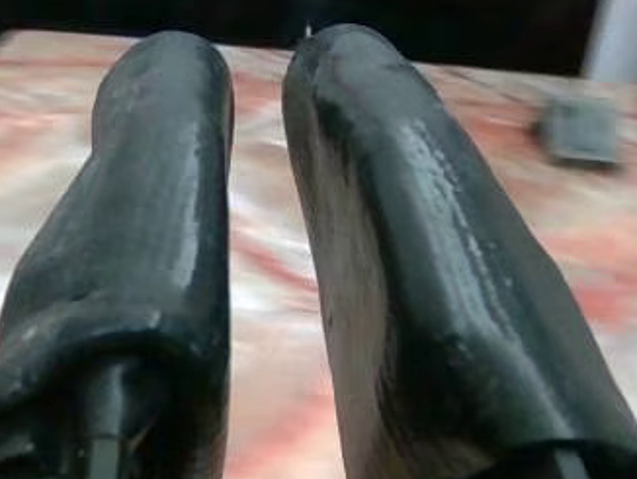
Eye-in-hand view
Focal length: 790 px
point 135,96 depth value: 0.07 meters
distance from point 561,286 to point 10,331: 0.05 meters
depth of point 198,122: 0.07 meters
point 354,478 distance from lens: 0.08 meters
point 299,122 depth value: 0.09 meters
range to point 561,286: 0.08 meters
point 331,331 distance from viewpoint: 0.08 meters
